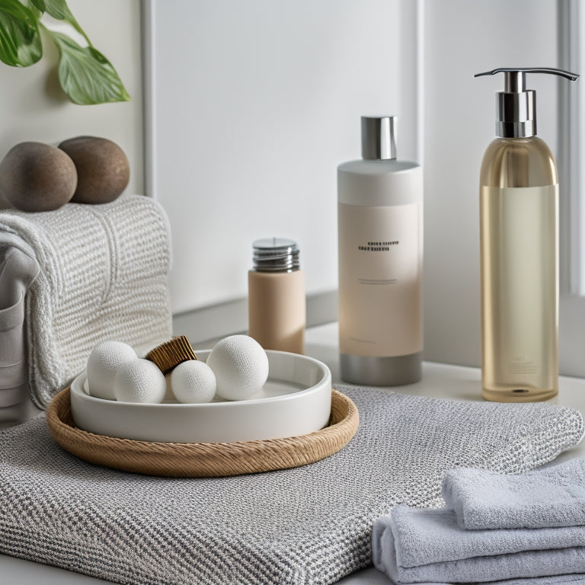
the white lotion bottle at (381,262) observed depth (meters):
1.049
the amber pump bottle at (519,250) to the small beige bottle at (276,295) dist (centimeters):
19.2
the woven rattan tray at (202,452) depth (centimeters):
84.6
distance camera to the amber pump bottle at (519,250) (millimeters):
1002
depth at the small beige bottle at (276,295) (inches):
42.5
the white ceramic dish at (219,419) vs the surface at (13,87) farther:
surface at (13,87)
